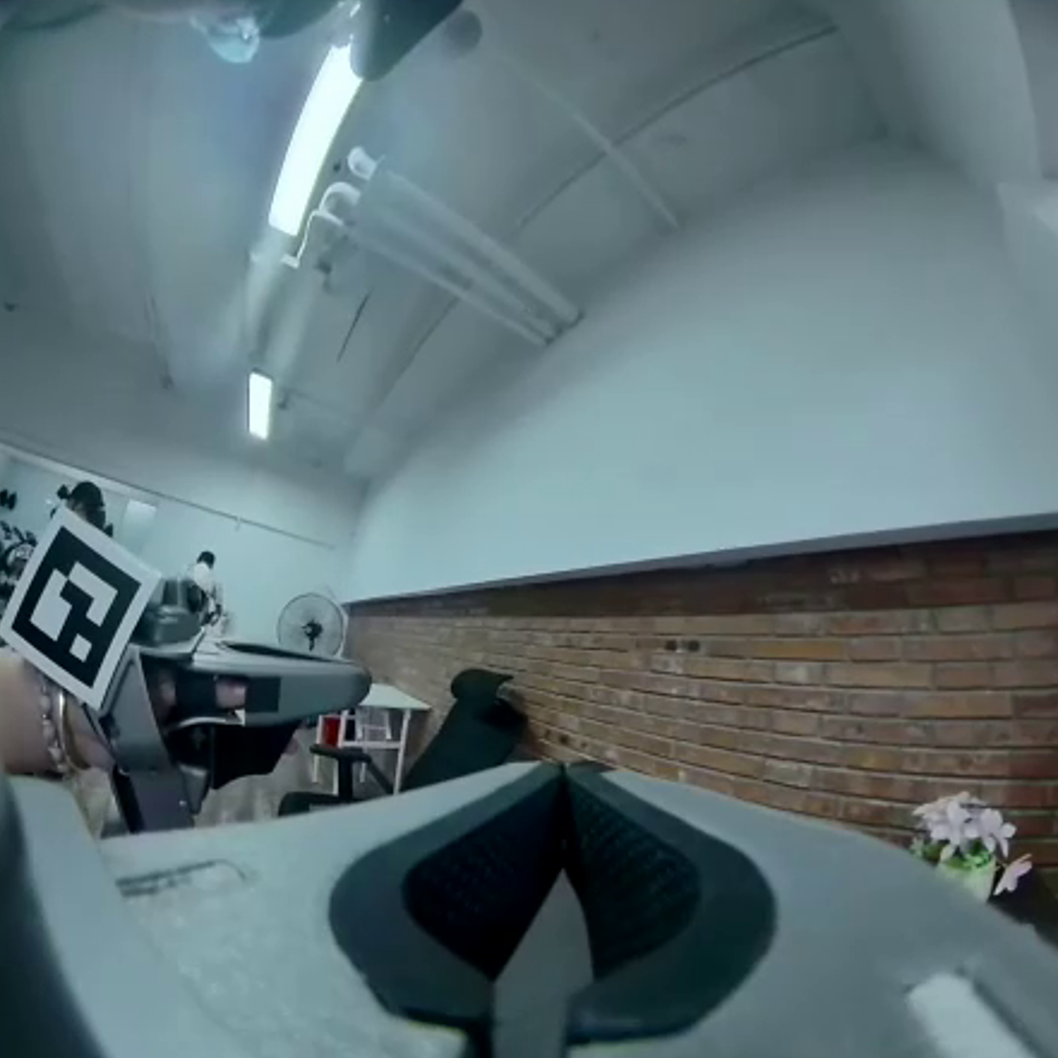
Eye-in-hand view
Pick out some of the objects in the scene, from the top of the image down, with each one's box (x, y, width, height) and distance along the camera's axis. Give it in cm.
fluorescent ceiling light: [247, 372, 26, 67]; 244.2 cm
electric fan: [276, 593, 72, 64]; 367.8 cm
black office chair: [278, 669, 250, 147]; 133.1 cm

